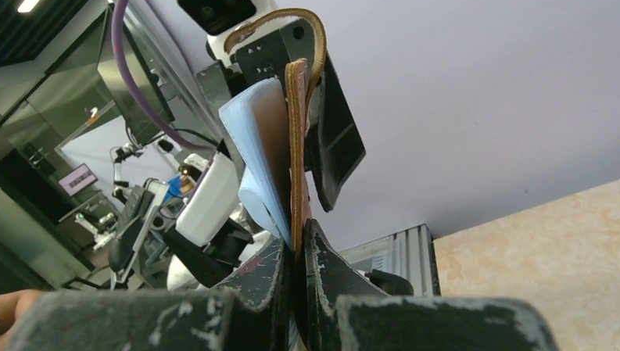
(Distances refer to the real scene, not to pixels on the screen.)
(1) How far do you reckon pixel column 264, row 263 is from pixel column 100, row 202?
Solution: Somewhere around 3801 mm.
(2) What's nearer the camera in this picture, pixel column 264, row 263 or pixel column 277, row 69?
Solution: It's pixel column 264, row 263.
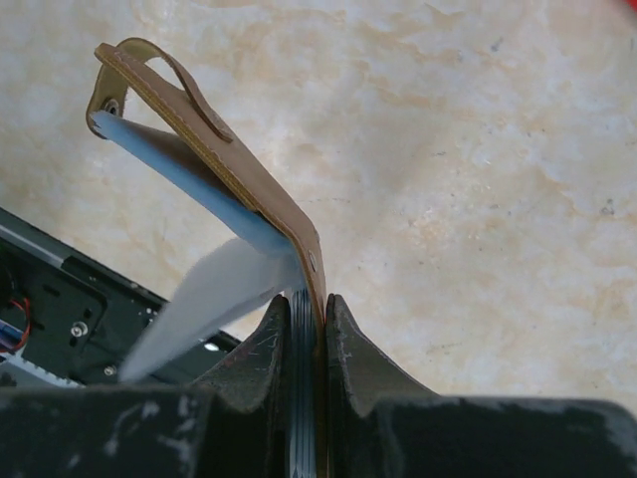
(3) How far do you reckon pixel column 366, row 27 is from pixel column 367, row 363?
Solution: Somewhere around 270 mm.
(4) What's nearer the camera in this picture, pixel column 367, row 363 or pixel column 444, row 374?
Solution: It's pixel column 367, row 363.
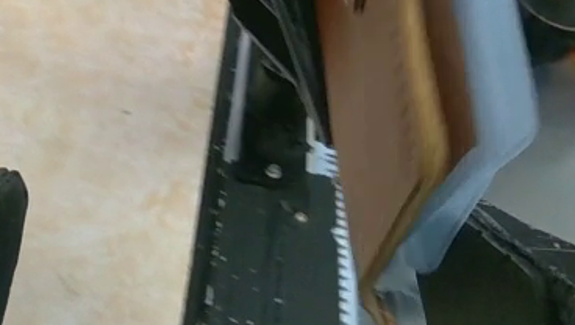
(5) How far do you reckon pixel column 317, row 175 is from pixel column 549, row 128?
Solution: Somewhere around 323 mm.
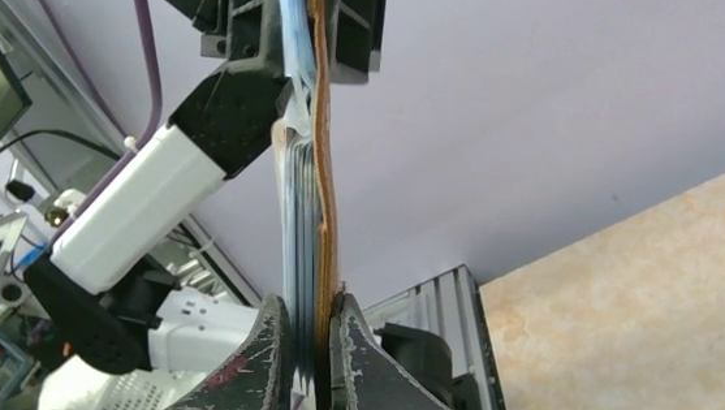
(6) How far do you reckon pixel column 685, row 333 is from pixel column 263, row 385?
Solution: Somewhere around 535 mm.
